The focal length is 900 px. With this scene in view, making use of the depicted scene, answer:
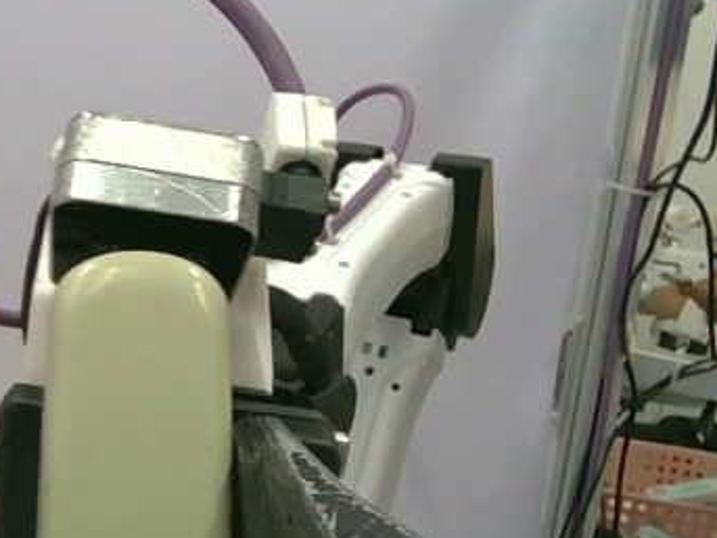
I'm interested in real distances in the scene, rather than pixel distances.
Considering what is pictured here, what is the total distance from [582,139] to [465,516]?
1.130 ft

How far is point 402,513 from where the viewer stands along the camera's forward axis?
2.760 feet

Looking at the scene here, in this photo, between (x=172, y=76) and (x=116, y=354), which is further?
(x=172, y=76)

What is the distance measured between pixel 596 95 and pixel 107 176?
0.680 meters

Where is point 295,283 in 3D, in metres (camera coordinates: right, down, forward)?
(-0.029, 0.007, 0.399)

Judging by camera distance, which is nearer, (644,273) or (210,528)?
(210,528)

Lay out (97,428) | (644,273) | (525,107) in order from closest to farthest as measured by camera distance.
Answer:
(97,428), (525,107), (644,273)

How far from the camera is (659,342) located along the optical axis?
0.845m

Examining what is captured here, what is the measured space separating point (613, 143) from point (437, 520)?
1.179ft

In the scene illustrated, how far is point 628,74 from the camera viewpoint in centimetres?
79.1

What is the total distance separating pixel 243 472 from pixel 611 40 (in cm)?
73.4

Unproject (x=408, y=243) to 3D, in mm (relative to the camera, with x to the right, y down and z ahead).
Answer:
(23, -13, 484)

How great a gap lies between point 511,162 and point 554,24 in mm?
116

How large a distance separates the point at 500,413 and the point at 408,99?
28.8 centimetres

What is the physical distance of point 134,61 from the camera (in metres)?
0.741

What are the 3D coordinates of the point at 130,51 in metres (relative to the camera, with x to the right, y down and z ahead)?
(-0.192, -0.184, 0.740)

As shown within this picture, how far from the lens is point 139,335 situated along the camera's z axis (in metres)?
0.117

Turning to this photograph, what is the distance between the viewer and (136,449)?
0.113 m

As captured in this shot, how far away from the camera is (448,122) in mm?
786

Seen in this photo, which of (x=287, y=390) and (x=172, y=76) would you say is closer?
(x=287, y=390)

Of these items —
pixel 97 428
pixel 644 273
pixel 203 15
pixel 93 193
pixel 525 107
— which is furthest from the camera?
pixel 644 273

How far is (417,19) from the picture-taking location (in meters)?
0.770

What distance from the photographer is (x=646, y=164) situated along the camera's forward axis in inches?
31.20
